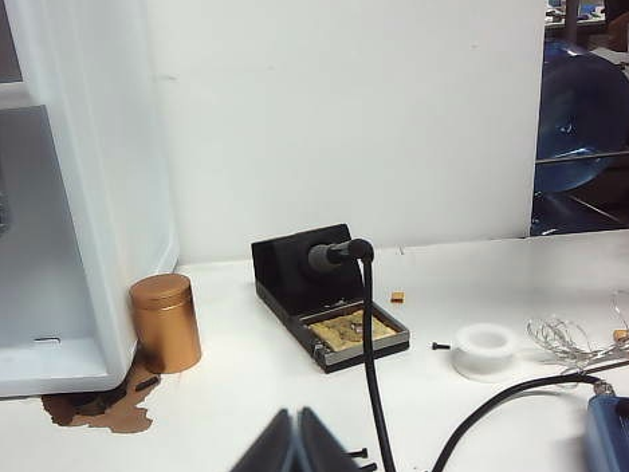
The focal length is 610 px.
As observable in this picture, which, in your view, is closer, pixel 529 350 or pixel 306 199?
pixel 529 350

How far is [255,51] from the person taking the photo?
60.0 cm

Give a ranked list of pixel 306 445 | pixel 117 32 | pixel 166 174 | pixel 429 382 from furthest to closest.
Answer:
pixel 166 174 → pixel 117 32 → pixel 429 382 → pixel 306 445

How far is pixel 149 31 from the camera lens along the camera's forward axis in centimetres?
58.4

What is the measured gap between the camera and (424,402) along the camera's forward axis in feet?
1.355

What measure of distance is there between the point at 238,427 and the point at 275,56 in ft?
1.198

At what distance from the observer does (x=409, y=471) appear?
35.6 centimetres

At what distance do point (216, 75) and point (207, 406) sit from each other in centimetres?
33.4

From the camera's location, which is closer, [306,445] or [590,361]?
[306,445]

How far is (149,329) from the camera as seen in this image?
0.446 meters

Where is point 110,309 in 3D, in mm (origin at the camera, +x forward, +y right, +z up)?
(416, -142, -51)

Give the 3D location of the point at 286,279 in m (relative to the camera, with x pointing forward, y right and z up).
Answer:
(0.504, -0.023, -0.036)

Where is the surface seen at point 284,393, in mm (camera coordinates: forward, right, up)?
(428, -21, -112)

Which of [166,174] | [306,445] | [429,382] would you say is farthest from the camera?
[166,174]

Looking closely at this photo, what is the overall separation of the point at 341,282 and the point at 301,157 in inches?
6.87

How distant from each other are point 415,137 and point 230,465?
0.401m

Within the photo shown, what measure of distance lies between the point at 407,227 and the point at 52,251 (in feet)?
1.254

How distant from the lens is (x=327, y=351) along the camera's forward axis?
454mm

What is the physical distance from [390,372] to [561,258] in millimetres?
264

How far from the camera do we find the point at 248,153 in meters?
0.634

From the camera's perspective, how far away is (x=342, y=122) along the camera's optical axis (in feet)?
2.071

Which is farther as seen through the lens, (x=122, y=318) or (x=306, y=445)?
(x=122, y=318)

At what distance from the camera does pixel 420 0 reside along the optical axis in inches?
23.52
